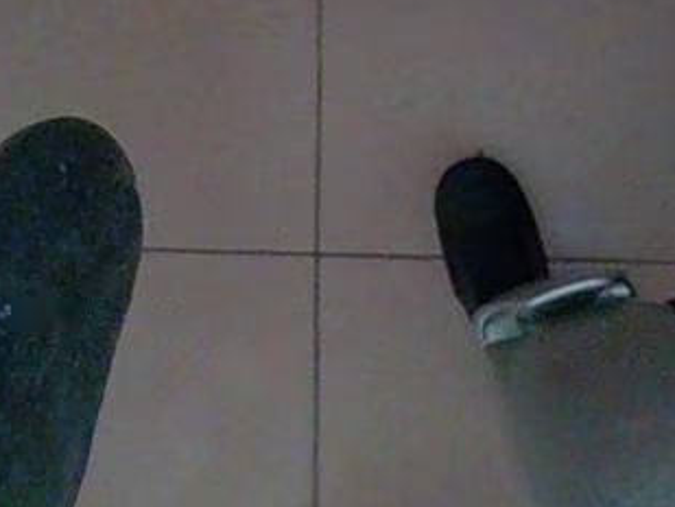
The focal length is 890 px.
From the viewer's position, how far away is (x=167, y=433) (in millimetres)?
711

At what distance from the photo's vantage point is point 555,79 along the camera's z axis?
63.3cm

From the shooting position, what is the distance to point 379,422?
0.686m

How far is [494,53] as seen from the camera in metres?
0.636

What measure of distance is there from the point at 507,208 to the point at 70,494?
56.7 centimetres

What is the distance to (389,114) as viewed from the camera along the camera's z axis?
653mm

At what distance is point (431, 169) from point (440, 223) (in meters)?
0.041

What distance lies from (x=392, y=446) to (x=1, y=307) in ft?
2.091

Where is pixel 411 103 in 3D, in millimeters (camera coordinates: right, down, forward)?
(55, -111, 649)

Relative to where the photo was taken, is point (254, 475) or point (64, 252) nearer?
point (64, 252)

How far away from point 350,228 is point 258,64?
14.2 cm

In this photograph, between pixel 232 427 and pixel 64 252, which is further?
pixel 232 427

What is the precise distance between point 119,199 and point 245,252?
592 mm

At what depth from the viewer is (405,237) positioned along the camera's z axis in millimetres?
663

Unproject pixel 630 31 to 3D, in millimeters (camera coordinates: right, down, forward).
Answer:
(213, -160, 621)

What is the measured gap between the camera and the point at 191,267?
690 mm

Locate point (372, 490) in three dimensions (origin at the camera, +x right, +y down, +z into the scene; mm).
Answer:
(27, 178, 692)

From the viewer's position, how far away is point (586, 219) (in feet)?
2.115

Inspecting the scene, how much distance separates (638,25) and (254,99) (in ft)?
0.947

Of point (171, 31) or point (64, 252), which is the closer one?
point (64, 252)

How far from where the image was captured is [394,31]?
0.643 m
